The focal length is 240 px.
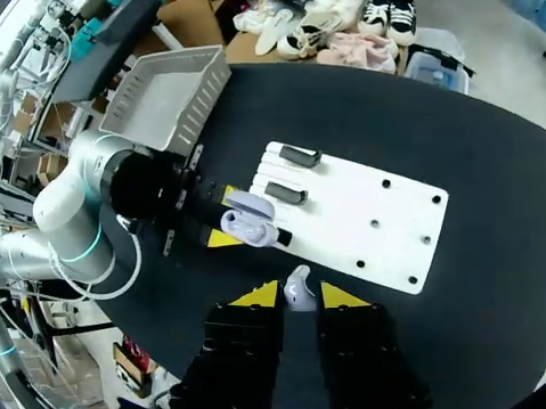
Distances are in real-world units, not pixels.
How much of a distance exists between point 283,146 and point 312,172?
61 mm

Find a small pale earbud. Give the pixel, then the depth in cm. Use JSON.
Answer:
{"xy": [298, 286], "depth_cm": 9.6}

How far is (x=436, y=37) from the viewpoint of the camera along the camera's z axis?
3.336 feet

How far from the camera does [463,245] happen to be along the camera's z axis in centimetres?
27.0

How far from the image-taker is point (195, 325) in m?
0.39

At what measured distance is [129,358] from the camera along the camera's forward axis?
1237mm

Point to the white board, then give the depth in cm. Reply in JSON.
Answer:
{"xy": [369, 226], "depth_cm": 31.9}

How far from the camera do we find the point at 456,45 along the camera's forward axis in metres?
0.95

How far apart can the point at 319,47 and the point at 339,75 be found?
422 mm

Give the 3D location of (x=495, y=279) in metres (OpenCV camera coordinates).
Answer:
(0.335, 0.125, 0.238)

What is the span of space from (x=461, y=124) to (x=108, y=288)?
2.781ft

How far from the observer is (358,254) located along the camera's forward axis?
0.32m

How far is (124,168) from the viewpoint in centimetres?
19.9

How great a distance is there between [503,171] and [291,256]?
38.5 centimetres

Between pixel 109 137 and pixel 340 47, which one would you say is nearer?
pixel 109 137

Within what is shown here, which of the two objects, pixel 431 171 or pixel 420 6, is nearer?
pixel 431 171

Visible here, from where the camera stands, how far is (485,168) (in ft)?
0.89

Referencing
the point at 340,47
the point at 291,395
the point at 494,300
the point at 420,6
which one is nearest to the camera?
the point at 494,300

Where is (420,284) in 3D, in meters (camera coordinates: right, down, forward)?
(0.202, 0.116, 0.279)

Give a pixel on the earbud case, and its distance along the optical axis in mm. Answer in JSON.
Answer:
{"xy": [250, 221], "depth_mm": 211}
